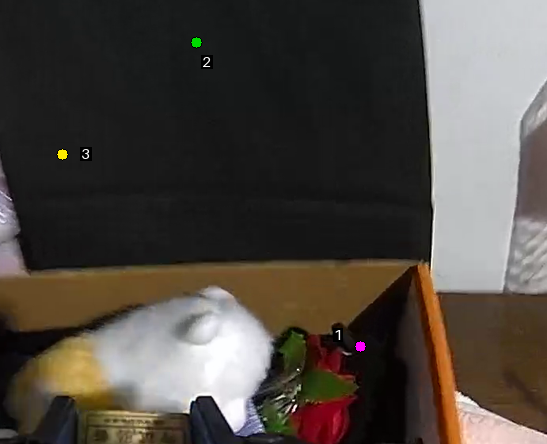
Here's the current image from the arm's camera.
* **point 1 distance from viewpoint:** 26.9 centimeters.
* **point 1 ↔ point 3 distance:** 20.3 centimeters.
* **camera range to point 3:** 33.4 centimeters.
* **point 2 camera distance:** 29.1 centimeters.
